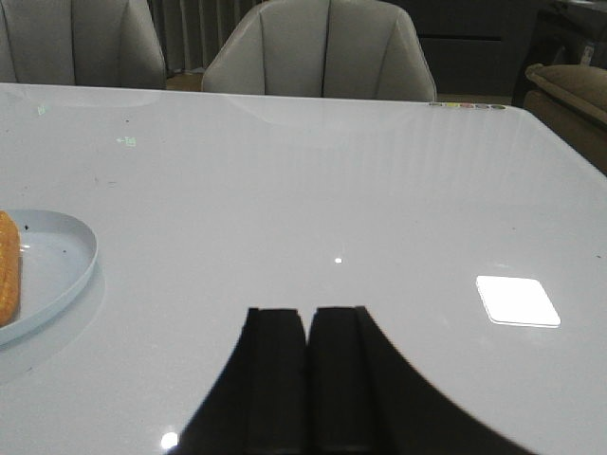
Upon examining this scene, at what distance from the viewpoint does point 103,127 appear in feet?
2.300

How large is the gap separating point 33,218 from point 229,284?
0.697 feet

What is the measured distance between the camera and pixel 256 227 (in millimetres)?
470

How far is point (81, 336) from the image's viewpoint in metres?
0.335

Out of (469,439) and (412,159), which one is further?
(412,159)

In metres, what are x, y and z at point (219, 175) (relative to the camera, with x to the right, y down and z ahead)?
(-0.099, -0.050, 0.570)

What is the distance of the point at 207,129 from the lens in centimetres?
71.0

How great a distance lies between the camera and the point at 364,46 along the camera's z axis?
99.7 centimetres

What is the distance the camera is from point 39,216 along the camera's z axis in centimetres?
45.0

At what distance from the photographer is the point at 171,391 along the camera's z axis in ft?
0.978

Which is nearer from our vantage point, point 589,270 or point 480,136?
point 589,270

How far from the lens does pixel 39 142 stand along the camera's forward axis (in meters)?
0.643

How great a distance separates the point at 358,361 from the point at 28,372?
0.965 ft

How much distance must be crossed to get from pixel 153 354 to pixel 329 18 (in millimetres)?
883

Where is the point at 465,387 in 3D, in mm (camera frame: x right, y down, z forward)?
(107, 111, 307)

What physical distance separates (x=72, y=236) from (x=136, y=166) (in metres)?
0.171

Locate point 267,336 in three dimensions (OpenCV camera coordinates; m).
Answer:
(-0.007, 0.026, 0.101)

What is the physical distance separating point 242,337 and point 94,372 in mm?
252

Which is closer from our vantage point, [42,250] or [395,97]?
[42,250]

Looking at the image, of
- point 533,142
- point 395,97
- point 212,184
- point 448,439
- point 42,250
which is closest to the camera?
point 448,439

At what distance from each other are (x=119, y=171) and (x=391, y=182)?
331 mm

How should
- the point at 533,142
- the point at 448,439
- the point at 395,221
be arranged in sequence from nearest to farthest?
the point at 448,439, the point at 395,221, the point at 533,142

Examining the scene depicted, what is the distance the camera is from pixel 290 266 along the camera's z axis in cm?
41.4
